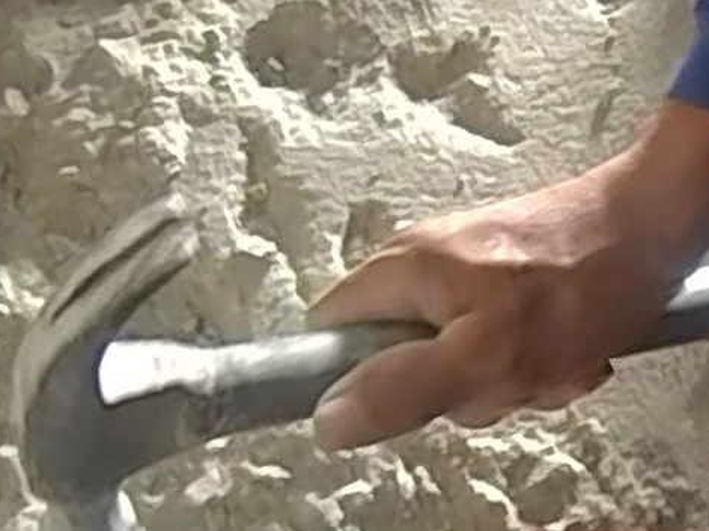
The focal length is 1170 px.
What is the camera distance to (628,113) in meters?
0.543

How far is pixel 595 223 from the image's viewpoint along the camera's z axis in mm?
344

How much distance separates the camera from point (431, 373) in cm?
34.6

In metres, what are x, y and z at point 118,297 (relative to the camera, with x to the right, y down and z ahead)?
(-0.060, 0.008, 0.307)

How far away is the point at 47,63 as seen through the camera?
565 millimetres

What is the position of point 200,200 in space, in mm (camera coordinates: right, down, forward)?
(-69, -30, 546)

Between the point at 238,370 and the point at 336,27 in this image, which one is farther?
the point at 336,27

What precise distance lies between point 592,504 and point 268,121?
0.757 feet

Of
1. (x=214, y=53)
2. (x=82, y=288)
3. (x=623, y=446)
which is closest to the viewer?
(x=82, y=288)

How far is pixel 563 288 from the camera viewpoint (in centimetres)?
34.1

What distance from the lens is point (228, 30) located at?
56.4cm

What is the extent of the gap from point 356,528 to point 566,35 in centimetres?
25.0

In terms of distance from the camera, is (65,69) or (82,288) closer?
(82,288)

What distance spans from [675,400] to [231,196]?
223 millimetres

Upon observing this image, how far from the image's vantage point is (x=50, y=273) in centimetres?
55.0

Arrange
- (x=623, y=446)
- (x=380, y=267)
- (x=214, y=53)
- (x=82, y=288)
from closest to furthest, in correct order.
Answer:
(x=82, y=288) → (x=380, y=267) → (x=623, y=446) → (x=214, y=53)

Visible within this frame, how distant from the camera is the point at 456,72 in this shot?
1.823 feet

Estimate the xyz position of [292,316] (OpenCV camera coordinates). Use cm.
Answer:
(-2.7, 2.3, 53.2)

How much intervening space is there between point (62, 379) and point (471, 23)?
1.017 feet

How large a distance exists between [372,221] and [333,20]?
10.2 cm

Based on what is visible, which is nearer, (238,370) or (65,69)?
(238,370)

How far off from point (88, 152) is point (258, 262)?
93mm

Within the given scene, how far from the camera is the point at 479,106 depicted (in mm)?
551
